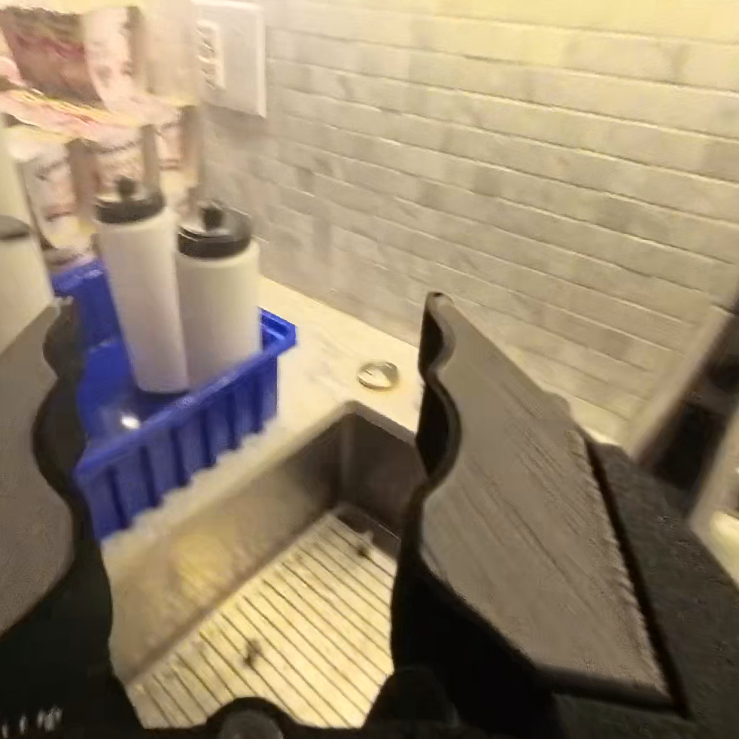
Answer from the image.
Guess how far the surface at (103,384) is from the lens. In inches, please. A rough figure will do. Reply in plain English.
In camera coordinates, the surface at (103,384) has a depth of 25 in.
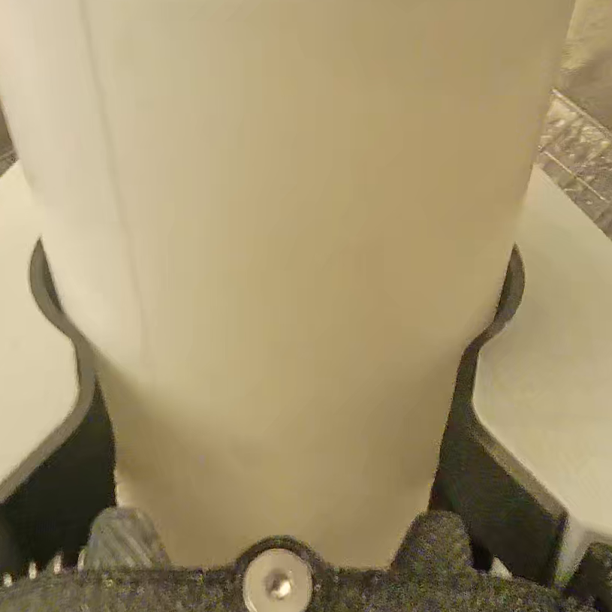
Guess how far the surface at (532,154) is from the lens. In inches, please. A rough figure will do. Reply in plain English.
In camera coordinates, the surface at (532,154) has a depth of 3 in.
